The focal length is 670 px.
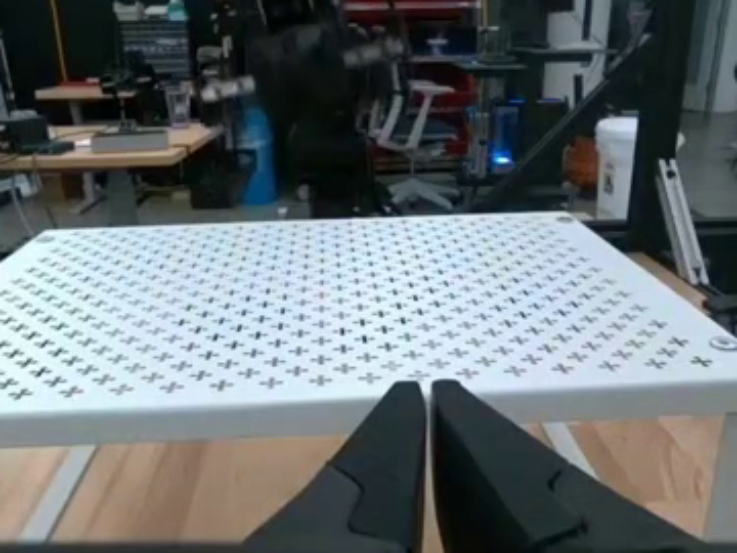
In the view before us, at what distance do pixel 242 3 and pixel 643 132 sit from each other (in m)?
0.448

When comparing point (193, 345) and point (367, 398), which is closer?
point (367, 398)

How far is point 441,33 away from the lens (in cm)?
480.6

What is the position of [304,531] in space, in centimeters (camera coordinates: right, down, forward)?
(-0.6, 2.4, 6.0)

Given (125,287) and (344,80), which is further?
(344,80)

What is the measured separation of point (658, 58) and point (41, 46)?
195.12 inches

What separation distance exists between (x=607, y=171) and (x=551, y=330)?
3.747 meters

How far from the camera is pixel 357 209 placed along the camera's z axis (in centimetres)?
72.2

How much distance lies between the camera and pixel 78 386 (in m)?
0.213

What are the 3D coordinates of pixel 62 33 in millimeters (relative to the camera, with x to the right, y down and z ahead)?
(-2199, -1741, 4805)

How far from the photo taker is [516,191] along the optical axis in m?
0.761

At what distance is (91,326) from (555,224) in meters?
0.249

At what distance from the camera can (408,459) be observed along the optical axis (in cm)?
7.6

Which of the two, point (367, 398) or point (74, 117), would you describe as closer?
point (367, 398)

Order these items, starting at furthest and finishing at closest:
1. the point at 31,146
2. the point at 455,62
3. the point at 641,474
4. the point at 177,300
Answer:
the point at 455,62
the point at 31,146
the point at 641,474
the point at 177,300

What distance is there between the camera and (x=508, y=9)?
461.8 centimetres

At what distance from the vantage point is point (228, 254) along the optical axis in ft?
1.124

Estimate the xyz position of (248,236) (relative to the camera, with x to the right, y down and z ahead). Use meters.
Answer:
(-0.067, -0.022, 0.374)

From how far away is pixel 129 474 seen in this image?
395mm

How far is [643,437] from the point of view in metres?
0.415

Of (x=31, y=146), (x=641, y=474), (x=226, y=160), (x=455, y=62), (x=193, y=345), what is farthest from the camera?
(x=455, y=62)

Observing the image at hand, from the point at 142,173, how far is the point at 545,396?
2298 millimetres

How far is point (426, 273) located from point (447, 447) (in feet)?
0.721
